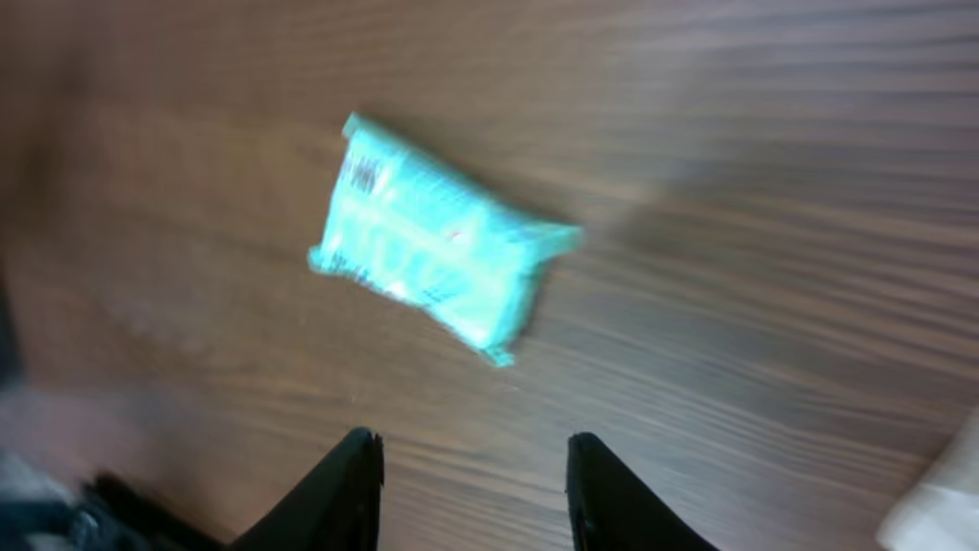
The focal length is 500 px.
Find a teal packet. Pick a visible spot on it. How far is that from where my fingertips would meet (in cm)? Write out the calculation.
Where the fingertips would meet: at (484, 455), depth ≈ 9.5 cm
Teal packet: at (426, 238), depth ≈ 21.3 cm
Forward = object depth - fingertip depth = 21.3 - 9.5 = 11.8 cm
Right of the fingertips ≈ -2.5 cm
Down from the fingertips ≈ -5.0 cm
Straight-line distance = √(forward² + right² + down²) = √(11.8² + (-2.5)² + (-5.0)²) = 13.1 cm
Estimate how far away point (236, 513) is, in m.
0.39
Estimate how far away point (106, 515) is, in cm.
42.9
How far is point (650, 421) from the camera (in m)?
0.22
